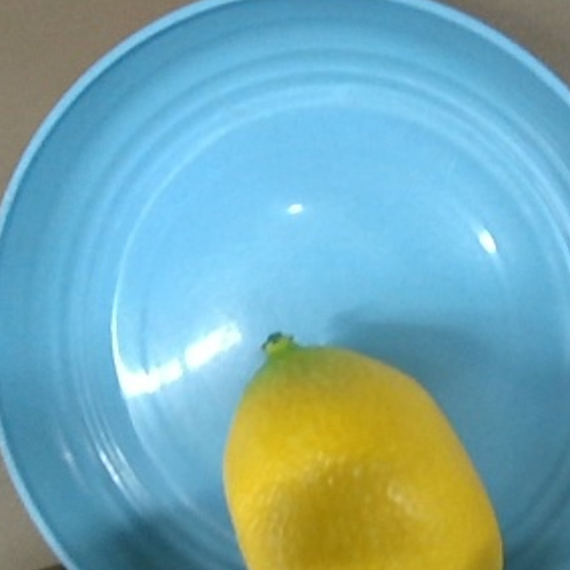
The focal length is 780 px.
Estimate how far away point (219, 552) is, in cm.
24.0
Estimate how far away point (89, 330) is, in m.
0.241
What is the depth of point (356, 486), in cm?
17.3
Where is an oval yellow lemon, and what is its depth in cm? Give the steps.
Position in the image: (364, 512)
Endpoints: (243, 560), (464, 450)
Span in the image = √((464 - 243)² + (560 - 450)²) = 247 px
Physical span ≈ 6.0 cm
Distance from the camera = focal length × physical span / span in the image = 780 × 6.0 / 247 = 18.9 cm
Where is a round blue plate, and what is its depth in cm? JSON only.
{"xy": [344, 181], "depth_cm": 22.6}
